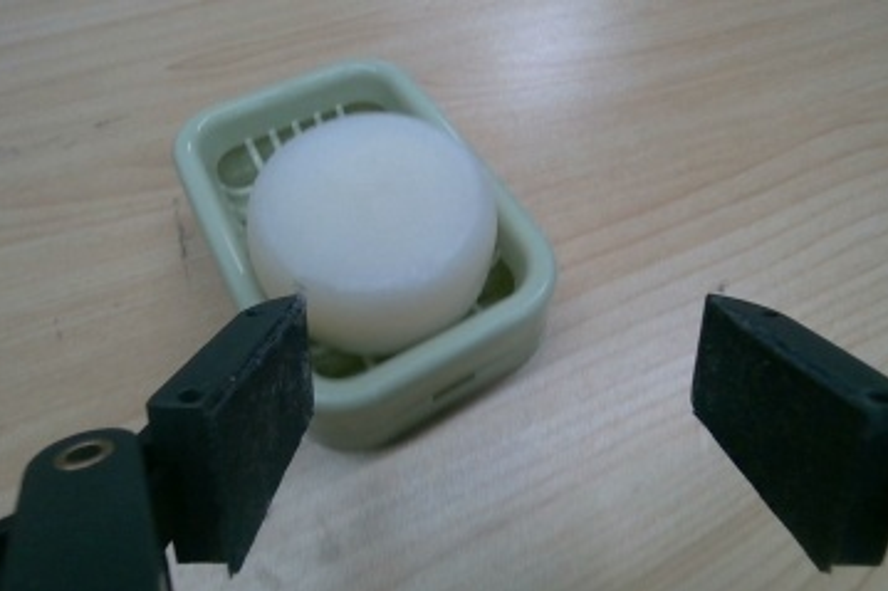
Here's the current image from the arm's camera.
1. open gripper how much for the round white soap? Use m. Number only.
0.064
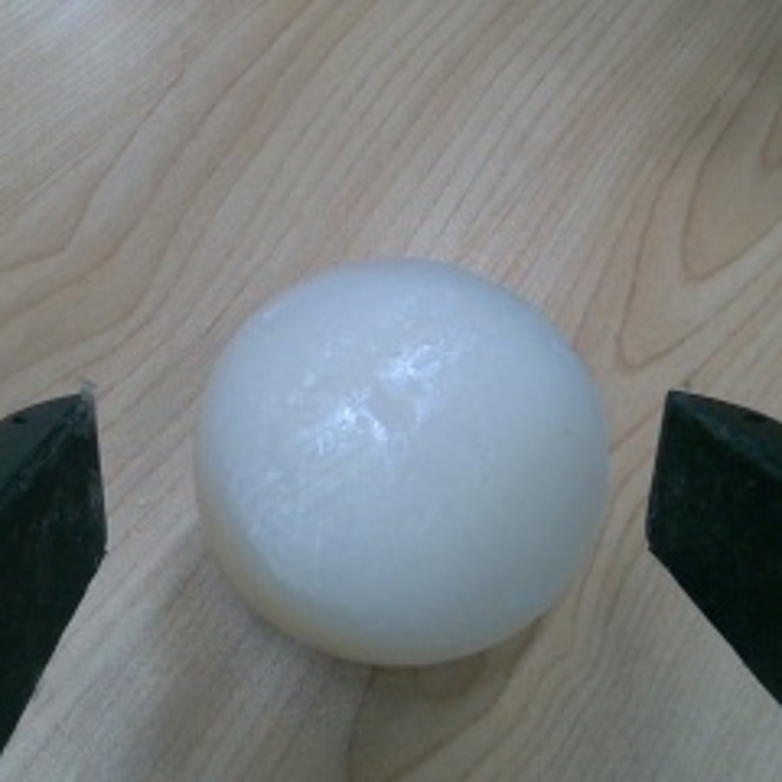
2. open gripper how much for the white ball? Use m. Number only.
0.062
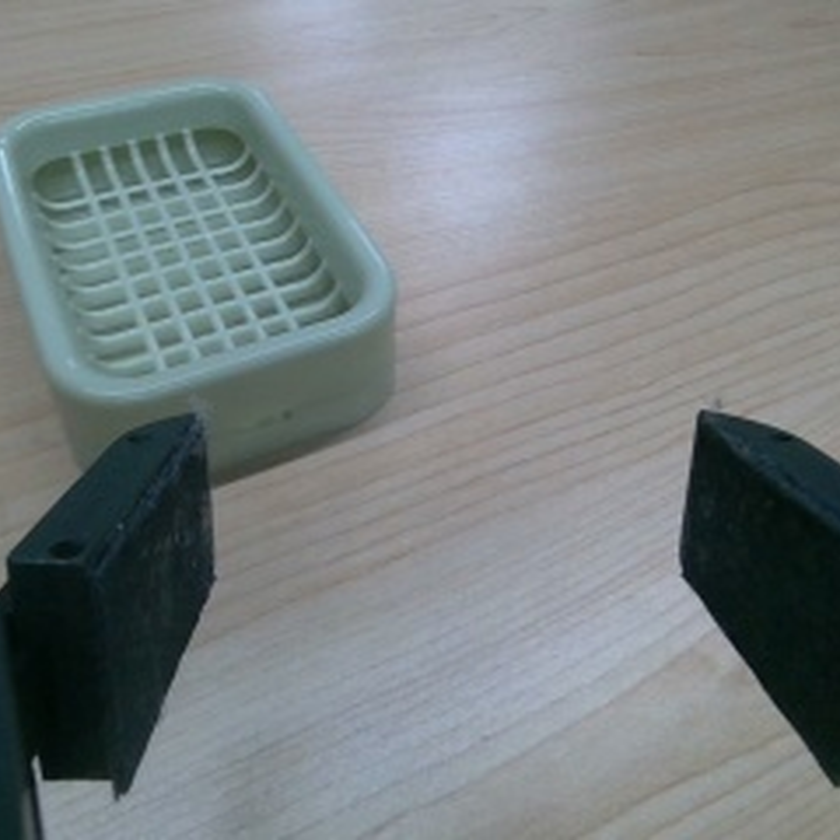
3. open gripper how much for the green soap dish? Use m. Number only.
0.080
